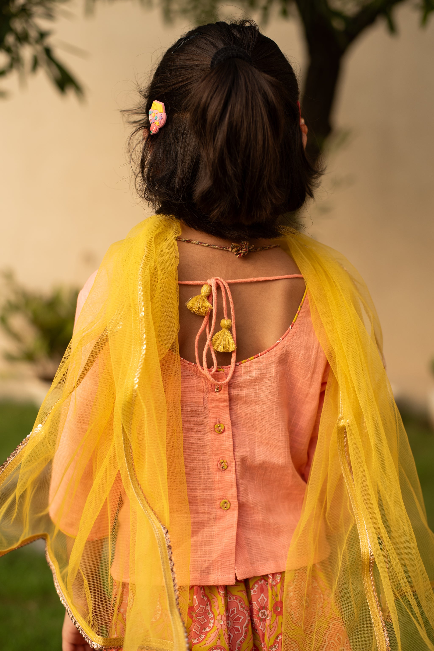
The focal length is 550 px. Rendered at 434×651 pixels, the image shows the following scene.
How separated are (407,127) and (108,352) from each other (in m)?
3.45

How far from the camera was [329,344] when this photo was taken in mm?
980

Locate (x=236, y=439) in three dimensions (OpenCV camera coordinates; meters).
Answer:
(0.03, 0.19, 0.93)

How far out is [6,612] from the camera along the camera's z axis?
7.00ft

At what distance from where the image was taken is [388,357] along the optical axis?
13.0 feet

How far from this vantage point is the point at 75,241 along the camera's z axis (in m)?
3.99

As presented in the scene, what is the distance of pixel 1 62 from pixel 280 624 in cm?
393

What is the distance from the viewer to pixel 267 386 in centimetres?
93

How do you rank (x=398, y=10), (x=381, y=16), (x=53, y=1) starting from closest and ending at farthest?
1. (x=53, y=1)
2. (x=381, y=16)
3. (x=398, y=10)

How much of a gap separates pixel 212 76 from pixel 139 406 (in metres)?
0.51

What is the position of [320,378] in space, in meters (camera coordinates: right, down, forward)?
(0.19, 0.09, 0.99)

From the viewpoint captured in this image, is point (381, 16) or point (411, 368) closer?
point (381, 16)

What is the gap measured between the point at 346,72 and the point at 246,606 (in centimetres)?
353

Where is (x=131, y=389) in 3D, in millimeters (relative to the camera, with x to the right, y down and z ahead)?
(-131, 97, 838)

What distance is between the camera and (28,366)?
12.5 ft

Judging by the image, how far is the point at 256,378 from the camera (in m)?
0.92

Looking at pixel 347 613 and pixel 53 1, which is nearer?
pixel 347 613

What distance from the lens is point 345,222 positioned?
12.5 feet

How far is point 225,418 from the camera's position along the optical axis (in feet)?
3.01

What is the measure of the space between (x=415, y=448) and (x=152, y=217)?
3107 millimetres

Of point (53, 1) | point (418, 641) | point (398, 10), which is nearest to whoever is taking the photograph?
point (418, 641)

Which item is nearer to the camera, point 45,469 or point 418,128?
point 45,469

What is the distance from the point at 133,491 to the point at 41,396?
2869 mm
